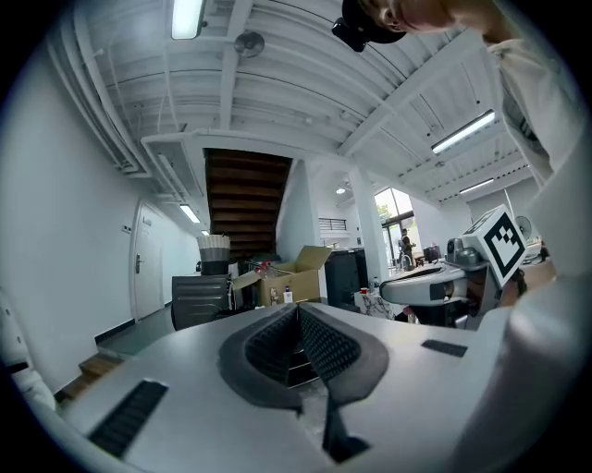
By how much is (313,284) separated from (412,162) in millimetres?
3223

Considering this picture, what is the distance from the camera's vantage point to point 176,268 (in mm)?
3033

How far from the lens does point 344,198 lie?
4182 millimetres

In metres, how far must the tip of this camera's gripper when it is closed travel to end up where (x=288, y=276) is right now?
1.171

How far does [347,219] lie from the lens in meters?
4.566

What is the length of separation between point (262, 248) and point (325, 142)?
2.539 metres

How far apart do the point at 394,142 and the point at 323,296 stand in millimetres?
2686

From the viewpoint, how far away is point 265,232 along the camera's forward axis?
299.8cm

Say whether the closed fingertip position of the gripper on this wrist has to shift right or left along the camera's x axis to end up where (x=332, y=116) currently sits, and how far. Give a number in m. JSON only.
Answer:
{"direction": "right", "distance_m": 0.444}

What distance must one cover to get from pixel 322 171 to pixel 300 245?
180.4 cm

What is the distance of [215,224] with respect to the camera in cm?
249.4

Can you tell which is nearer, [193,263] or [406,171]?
[406,171]

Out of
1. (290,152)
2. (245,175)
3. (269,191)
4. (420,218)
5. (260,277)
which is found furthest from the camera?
(420,218)

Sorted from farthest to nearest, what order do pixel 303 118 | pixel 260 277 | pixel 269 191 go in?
pixel 269 191, pixel 303 118, pixel 260 277

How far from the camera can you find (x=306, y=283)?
1.293 m

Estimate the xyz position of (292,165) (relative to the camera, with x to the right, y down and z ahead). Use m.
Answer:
(-0.082, -1.130, 2.105)

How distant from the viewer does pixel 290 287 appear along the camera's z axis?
1230 mm

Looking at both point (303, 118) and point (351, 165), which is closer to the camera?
point (303, 118)

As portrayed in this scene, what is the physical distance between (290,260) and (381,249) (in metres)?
1.479

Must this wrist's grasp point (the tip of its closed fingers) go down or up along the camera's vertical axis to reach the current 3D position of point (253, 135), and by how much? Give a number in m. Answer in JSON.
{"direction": "up", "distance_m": 1.254}

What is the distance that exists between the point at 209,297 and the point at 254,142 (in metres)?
1.790

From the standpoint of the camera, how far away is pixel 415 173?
2.505m

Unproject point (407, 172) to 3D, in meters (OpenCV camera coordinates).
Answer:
(2.607, -1.523, 2.662)

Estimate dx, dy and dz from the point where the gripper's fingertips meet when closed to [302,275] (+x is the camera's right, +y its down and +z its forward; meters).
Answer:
(0.040, 0.321, 1.174)

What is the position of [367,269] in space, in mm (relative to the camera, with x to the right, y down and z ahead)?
(1058, 506, 1965)

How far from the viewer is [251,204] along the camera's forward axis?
96.34 inches

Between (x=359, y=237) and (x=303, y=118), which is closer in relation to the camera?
(x=303, y=118)
